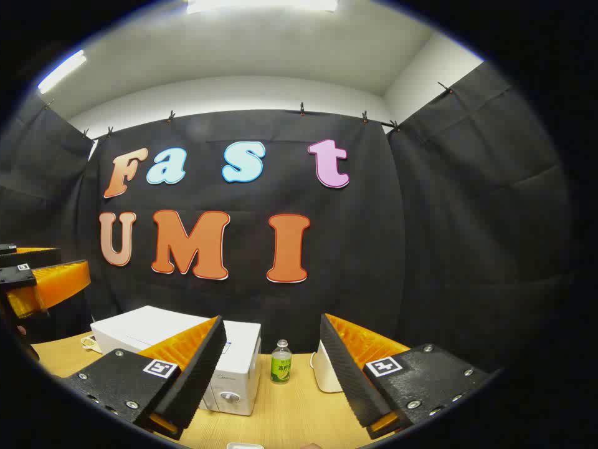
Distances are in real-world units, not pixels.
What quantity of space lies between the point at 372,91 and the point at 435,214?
1.96 metres

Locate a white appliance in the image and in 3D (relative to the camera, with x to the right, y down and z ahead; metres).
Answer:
(325, 374), at (0.093, 0.454, 0.387)

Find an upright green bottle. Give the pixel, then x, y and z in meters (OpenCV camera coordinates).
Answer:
[281, 361], at (-0.031, 0.438, 0.436)

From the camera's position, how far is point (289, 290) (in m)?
0.72

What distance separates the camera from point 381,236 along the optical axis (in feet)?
2.64

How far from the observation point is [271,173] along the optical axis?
79.6 cm

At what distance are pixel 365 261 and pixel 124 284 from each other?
106.4 centimetres

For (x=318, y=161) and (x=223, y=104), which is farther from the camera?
(x=223, y=104)

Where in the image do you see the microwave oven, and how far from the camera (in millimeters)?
[239, 361], 283 millimeters

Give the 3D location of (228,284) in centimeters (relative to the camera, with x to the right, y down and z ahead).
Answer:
(-26.2, 25.8, 69.1)

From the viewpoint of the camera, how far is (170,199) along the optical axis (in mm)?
707

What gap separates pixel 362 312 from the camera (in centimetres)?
73.2

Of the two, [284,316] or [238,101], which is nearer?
[284,316]

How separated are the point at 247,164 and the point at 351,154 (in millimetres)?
488

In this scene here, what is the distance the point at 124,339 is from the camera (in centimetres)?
22.1

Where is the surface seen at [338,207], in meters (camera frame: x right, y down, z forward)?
(0.164, -0.077, 0.805)

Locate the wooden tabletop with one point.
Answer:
(282, 418)

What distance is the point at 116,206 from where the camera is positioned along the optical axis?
639 mm

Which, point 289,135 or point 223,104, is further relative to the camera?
point 223,104

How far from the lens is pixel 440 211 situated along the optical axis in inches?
25.59

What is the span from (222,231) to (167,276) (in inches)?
12.94
